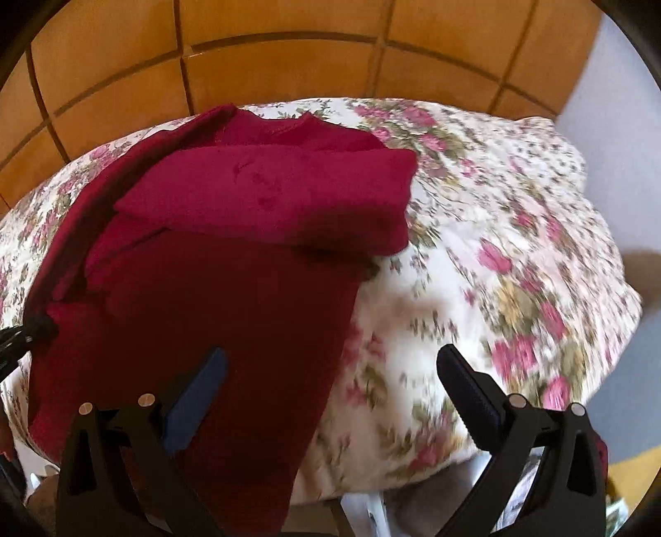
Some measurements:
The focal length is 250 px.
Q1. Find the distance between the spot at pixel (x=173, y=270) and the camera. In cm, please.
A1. 18.3 cm, roughly.

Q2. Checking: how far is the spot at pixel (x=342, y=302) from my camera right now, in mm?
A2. Around 192 mm.

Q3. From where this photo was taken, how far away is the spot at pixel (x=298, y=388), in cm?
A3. Roughly 15.8 cm.

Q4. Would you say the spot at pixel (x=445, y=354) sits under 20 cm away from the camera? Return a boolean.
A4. true

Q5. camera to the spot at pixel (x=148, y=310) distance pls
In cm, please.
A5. It's roughly 16.4 cm from the lens.

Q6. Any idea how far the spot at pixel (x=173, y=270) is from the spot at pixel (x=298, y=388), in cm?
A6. About 13.8 cm apart.

